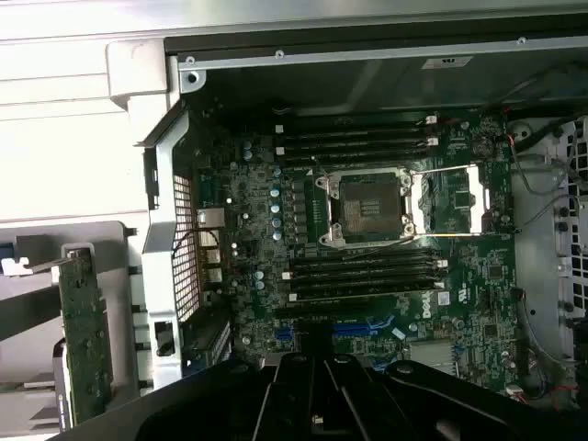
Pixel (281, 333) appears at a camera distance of 0.352 metres.
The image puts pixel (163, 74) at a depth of 0.197 metres.
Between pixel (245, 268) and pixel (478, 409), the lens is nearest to pixel (478, 409).
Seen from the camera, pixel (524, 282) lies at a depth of 0.367 metres.
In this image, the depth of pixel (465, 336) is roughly 0.357 metres.
